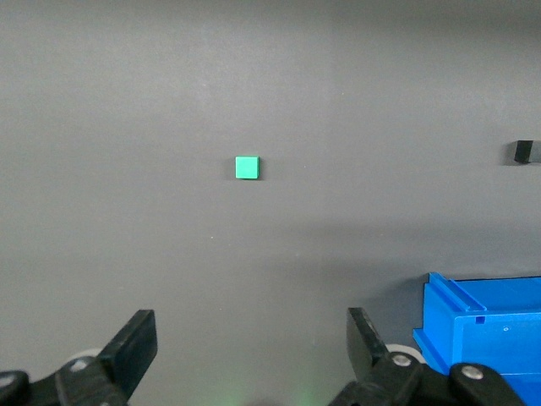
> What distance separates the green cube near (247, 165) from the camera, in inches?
21.9
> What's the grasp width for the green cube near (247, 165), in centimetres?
3.8
